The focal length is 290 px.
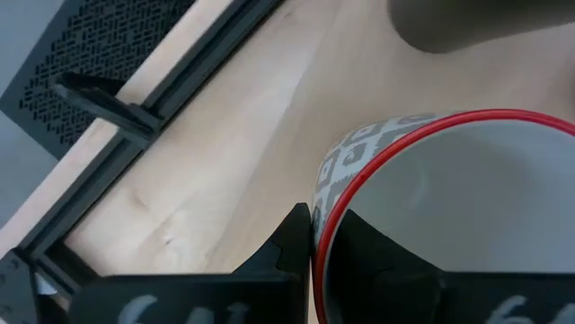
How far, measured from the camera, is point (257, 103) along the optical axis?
0.22 m

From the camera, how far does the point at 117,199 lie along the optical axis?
0.25 meters

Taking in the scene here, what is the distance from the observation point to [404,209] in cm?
13.5

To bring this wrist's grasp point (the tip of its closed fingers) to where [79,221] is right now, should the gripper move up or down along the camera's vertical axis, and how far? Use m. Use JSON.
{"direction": "down", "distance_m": 0.031}

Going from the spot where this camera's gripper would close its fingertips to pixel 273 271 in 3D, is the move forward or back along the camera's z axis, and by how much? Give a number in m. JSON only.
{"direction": "back", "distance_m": 0.051}

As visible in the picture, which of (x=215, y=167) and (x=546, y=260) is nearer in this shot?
(x=546, y=260)

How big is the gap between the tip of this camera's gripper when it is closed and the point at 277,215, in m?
0.09

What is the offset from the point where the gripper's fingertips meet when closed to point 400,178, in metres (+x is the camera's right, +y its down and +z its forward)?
(0.039, -0.013, 0.021)

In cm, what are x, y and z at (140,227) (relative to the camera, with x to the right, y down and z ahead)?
(-12.9, 5.4, 24.9)

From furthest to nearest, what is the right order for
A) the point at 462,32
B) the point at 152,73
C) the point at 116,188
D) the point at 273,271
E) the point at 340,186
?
the point at 116,188 → the point at 152,73 → the point at 462,32 → the point at 340,186 → the point at 273,271

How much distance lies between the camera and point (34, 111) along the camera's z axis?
0.53 metres

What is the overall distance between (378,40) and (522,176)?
0.10 metres

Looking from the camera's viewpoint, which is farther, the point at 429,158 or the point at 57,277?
the point at 57,277

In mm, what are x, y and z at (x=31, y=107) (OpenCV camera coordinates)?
(-477, -106, 531)

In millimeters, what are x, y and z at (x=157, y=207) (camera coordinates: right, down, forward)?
(-112, 36, 245)

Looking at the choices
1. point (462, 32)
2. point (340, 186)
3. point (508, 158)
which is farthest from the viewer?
point (462, 32)

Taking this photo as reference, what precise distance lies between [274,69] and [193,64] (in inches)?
2.28

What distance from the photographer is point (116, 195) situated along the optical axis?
9.66 inches

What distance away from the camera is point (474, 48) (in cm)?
16.3

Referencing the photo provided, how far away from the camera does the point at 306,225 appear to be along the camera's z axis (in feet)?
0.28

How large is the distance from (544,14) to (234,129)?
201 millimetres

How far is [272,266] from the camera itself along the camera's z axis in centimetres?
6.1

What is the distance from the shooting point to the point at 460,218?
12.6cm

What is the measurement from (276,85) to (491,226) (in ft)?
0.53

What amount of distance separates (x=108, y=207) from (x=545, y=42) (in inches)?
12.90

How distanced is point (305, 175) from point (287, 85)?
0.244 ft
